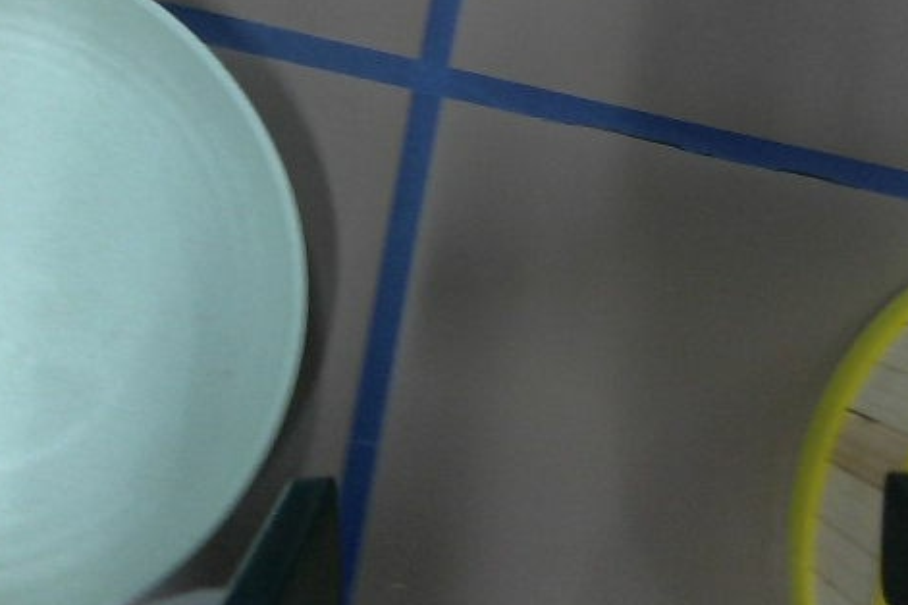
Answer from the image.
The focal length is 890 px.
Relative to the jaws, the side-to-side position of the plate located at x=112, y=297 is 13.9 cm left.
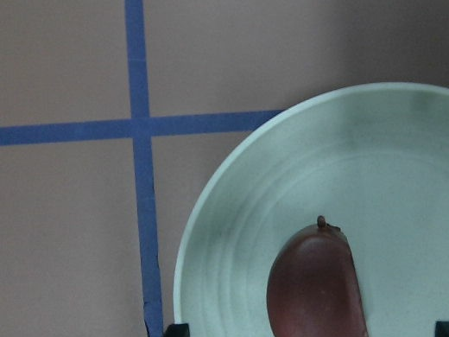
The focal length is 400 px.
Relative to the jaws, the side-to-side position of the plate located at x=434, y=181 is 6.5 cm right.
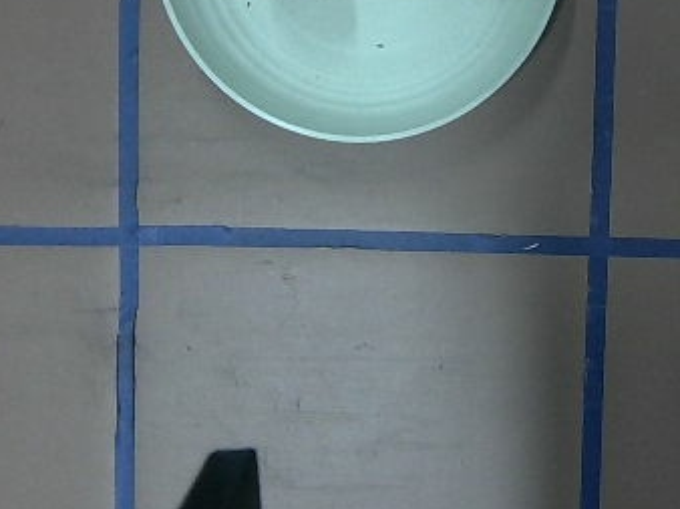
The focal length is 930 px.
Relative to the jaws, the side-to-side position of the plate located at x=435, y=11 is 2.8 cm left.
